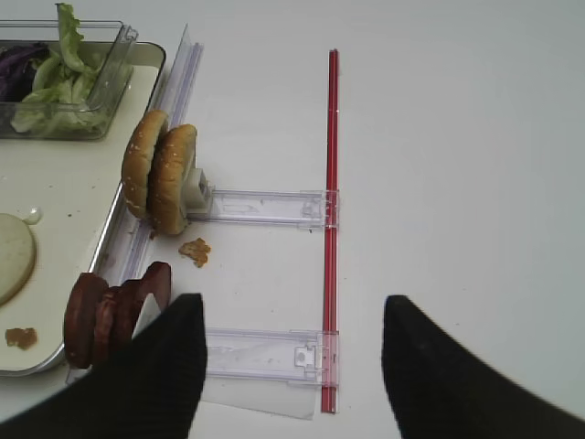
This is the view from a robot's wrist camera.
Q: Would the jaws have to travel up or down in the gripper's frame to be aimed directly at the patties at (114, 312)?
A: down
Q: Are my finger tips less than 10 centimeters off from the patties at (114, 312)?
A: no
